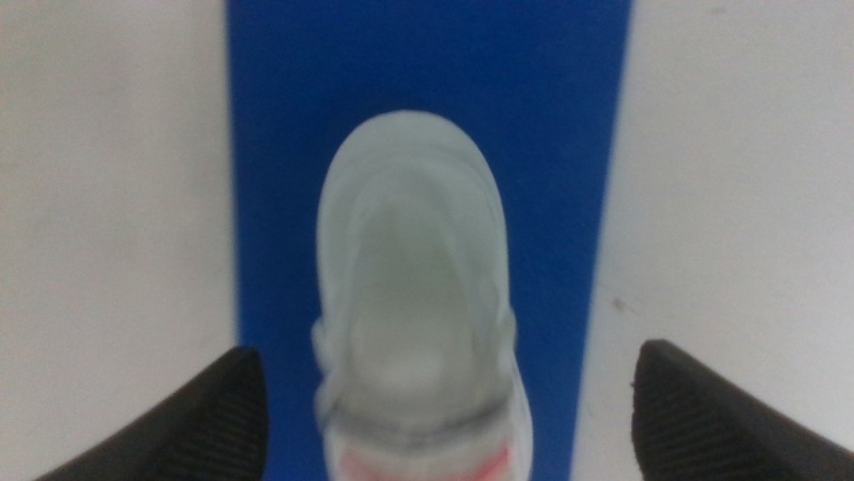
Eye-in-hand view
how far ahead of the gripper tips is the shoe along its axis 4.1 centimetres.
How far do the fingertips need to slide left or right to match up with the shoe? Left 0.8 centimetres.
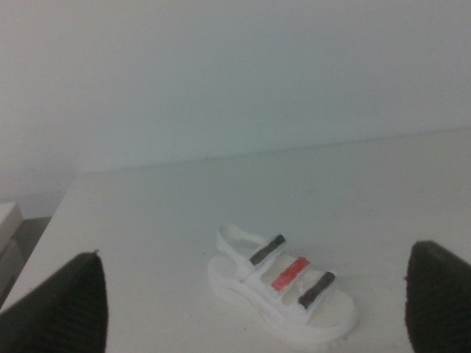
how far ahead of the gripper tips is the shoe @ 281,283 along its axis 20.4 centimetres.
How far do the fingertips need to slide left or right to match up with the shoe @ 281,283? Right 2.6 centimetres.
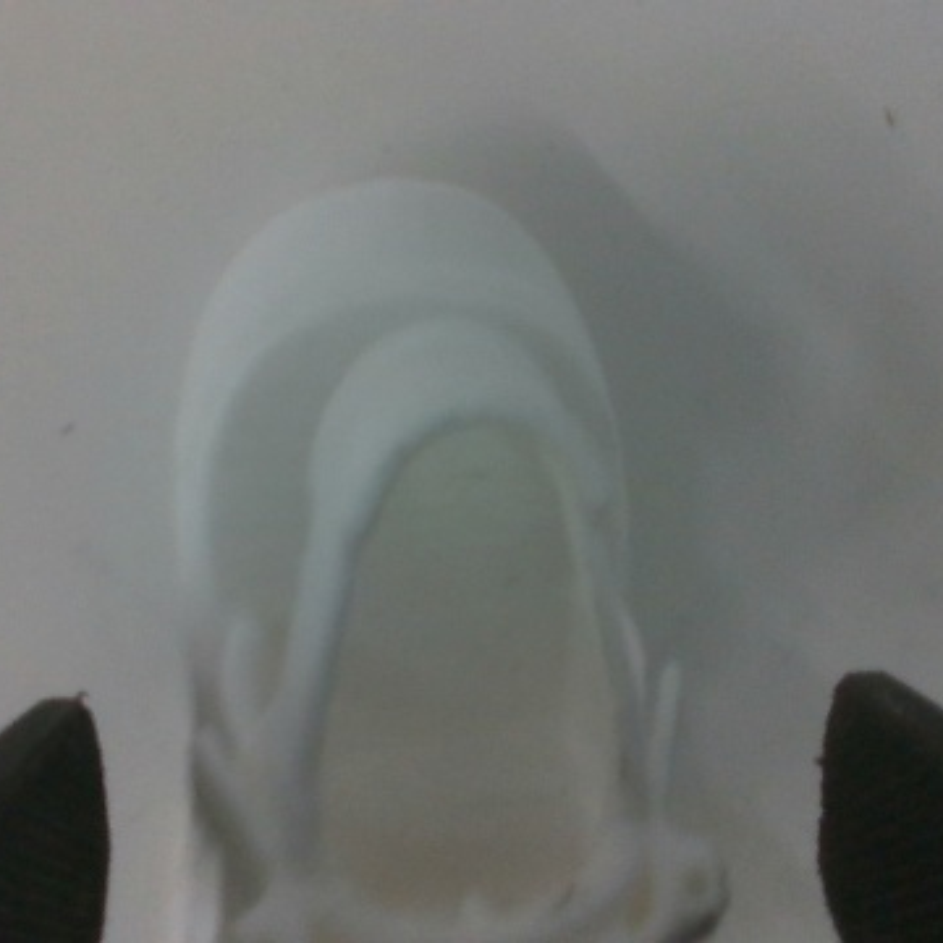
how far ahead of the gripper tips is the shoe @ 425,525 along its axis 2.3 centimetres.
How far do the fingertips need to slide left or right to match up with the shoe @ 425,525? Left 0.5 centimetres.
